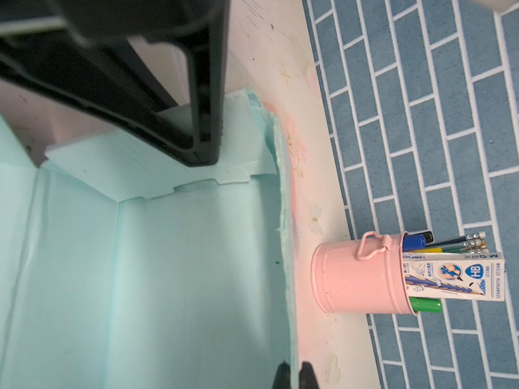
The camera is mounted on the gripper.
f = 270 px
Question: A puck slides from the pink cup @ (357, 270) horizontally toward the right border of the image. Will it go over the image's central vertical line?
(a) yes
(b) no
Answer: b

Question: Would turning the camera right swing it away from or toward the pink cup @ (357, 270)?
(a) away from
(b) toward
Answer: b

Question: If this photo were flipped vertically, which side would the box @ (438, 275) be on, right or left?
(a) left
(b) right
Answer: b

